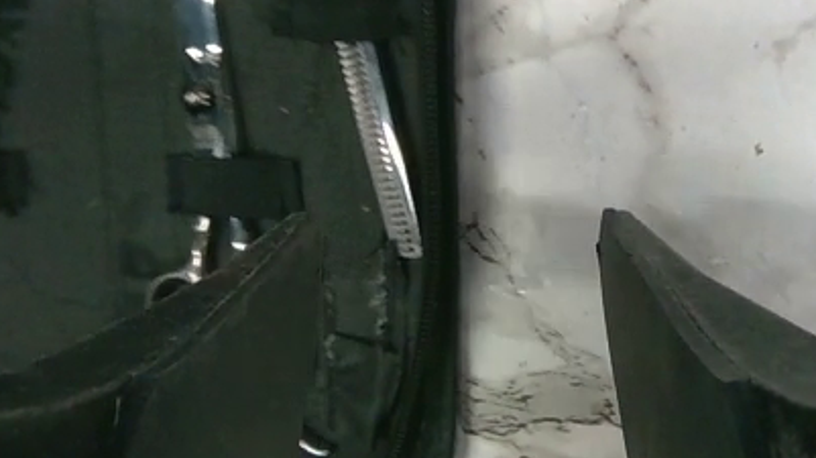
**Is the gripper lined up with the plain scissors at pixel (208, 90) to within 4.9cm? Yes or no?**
no

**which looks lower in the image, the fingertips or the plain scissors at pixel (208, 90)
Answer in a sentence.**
The fingertips are lower in the image.

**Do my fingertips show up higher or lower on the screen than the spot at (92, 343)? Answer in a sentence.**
In the shot, the fingertips appear higher than the spot at (92, 343).

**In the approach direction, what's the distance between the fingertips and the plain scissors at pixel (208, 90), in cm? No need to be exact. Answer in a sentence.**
The forward offset of the plain scissors at pixel (208, 90) from the gripper's fingertips along the approach axis is 6cm.

